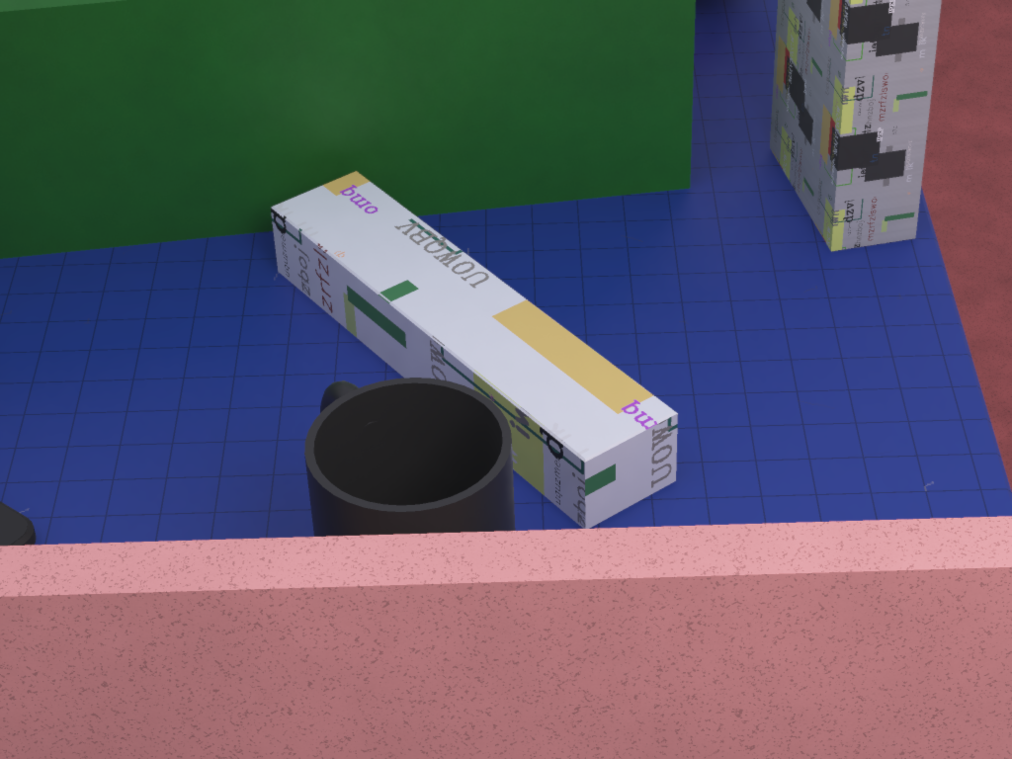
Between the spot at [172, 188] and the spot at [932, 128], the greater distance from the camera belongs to the spot at [932, 128].
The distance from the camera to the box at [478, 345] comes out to 82 cm.
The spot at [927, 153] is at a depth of 263 cm.
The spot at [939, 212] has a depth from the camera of 252 cm.
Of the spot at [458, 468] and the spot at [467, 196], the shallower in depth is the spot at [458, 468].
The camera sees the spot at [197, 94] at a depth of 90 cm.
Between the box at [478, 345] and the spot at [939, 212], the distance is 179 cm.
